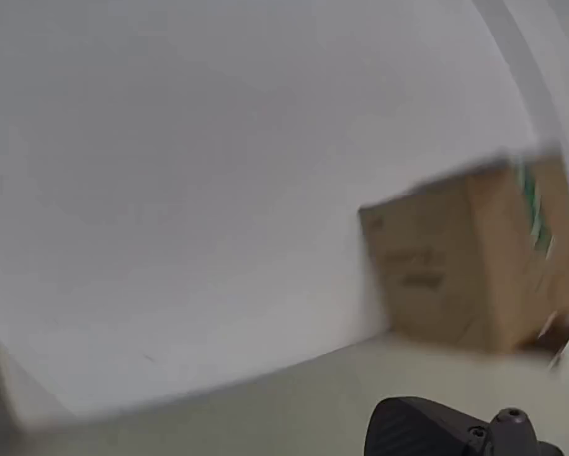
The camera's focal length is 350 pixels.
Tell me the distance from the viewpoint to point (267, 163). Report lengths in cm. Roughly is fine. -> 132 centimetres
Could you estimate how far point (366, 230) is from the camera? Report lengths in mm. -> 1403 millimetres
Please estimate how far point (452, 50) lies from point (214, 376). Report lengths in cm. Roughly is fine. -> 195 centimetres
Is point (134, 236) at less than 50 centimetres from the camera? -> no
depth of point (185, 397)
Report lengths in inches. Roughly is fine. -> 44 inches
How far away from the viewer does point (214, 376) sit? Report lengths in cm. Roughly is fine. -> 118 centimetres
